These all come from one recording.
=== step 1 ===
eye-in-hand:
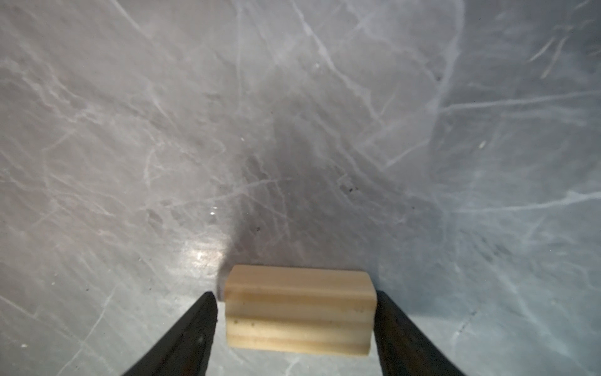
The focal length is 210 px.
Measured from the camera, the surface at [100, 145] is 9 centimetres away.
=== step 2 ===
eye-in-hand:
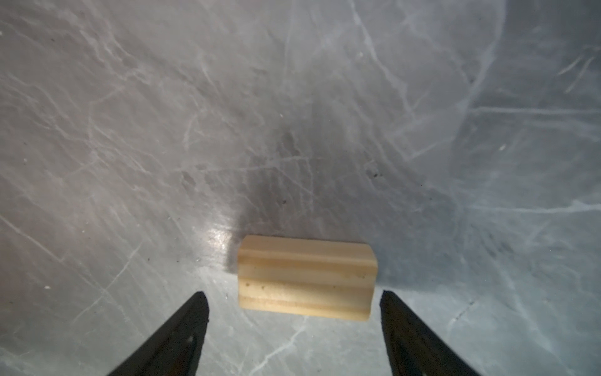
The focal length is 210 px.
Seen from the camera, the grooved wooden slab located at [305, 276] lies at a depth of 9 centimetres.
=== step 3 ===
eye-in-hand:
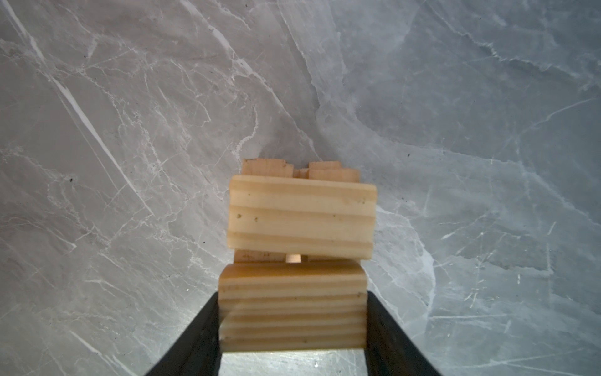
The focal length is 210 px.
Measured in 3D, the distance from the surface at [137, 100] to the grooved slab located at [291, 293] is 19 centimetres.
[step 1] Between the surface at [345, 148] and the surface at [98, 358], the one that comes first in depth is the surface at [345, 148].
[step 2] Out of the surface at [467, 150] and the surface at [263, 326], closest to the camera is the surface at [467, 150].
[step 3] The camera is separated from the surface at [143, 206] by 17 centimetres.
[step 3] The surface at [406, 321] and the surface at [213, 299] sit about 17 centimetres from each other.
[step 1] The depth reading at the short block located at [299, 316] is 8 centimetres.
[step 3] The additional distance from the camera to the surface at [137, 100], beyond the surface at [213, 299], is 9 centimetres.
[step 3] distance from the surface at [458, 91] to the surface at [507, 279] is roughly 15 centimetres
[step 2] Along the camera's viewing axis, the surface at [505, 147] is 9 centimetres out.
